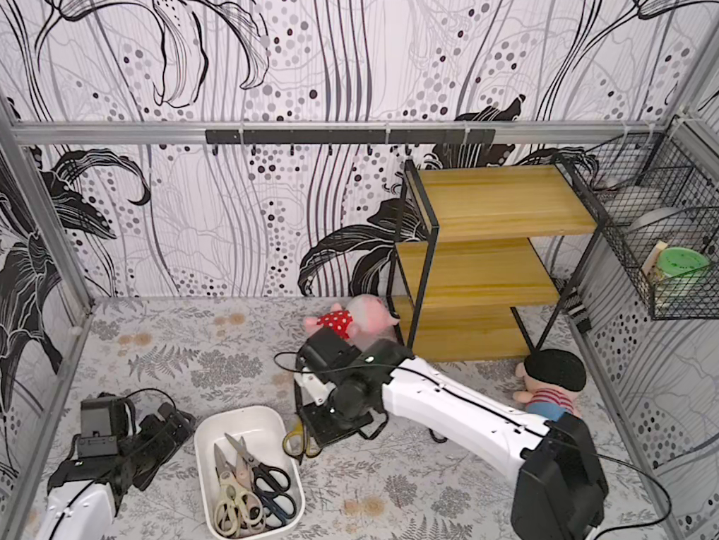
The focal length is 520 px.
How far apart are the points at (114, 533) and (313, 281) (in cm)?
69.1
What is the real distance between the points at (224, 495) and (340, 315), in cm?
45.0
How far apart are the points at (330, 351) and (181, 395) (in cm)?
48.1
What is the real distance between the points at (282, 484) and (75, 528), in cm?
45.4
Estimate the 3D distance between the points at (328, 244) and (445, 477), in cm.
55.3
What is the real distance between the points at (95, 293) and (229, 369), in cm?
41.8
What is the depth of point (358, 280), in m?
1.241
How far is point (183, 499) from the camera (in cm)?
92.5
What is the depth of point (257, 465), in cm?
94.8
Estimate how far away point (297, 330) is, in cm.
117.6
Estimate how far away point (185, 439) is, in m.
0.784
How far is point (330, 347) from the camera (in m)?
0.701
